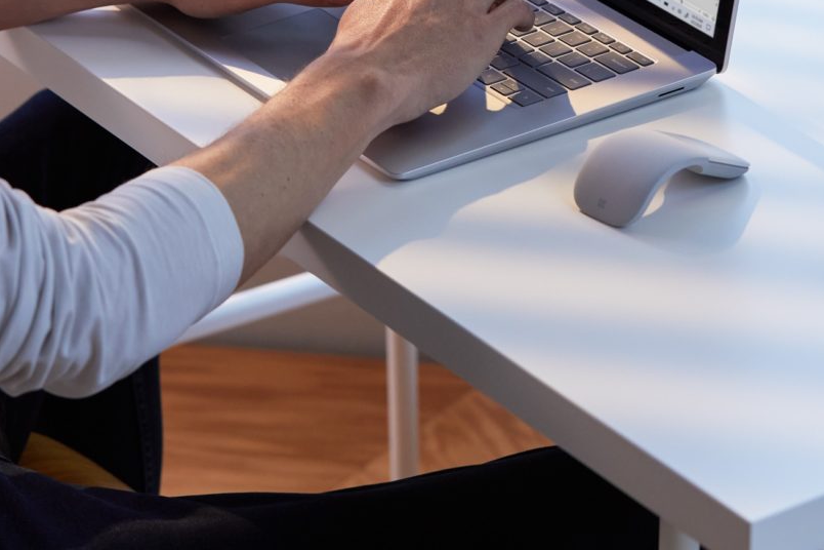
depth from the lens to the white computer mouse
approx. 4.7 feet
